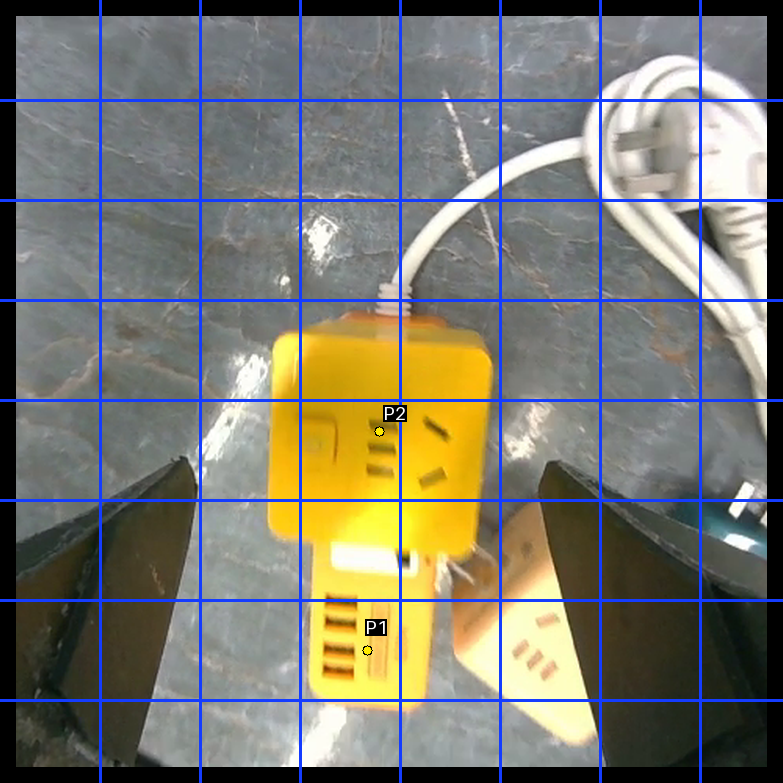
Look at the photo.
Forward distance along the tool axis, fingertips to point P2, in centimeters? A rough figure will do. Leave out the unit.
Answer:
2
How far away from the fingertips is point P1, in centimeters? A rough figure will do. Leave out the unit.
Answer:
13
